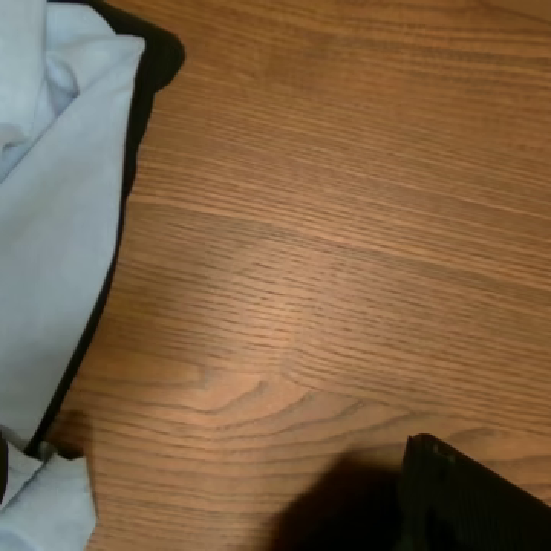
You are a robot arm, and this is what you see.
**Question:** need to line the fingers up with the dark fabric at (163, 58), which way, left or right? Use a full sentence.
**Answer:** Relative to the end effector, the dark fabric at (163, 58) falls on the left.

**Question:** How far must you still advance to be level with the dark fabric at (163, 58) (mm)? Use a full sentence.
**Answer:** Looking down the gripper's axis, the fingertips are behind the dark fabric at (163, 58) by 233 mm.

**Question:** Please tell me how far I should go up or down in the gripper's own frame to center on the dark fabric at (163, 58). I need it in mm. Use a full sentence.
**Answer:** In the eye-in-hand camera, the up/down gap between the gripper's aim and the dark fabric at (163, 58) is 60 mm up.

